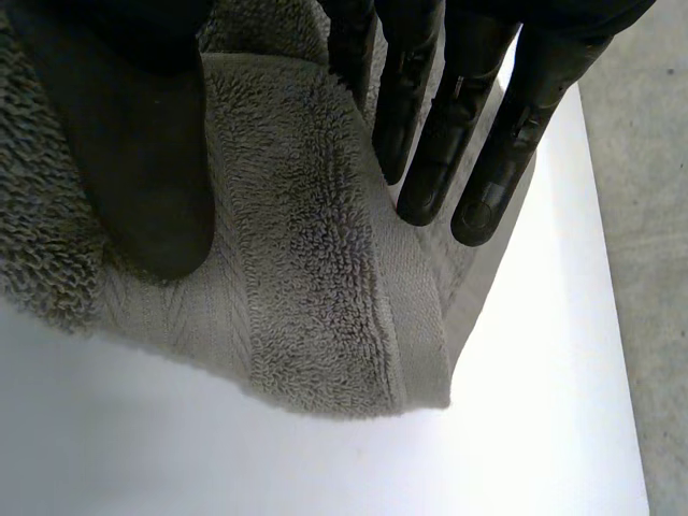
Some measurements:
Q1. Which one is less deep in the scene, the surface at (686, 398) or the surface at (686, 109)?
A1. the surface at (686, 398)

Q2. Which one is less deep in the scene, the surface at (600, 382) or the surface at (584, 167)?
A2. the surface at (600, 382)

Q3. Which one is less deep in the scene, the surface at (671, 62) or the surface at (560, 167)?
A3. the surface at (560, 167)

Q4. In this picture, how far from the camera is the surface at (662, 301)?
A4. 45.2cm

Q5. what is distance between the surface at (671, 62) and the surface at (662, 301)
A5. 29.9cm

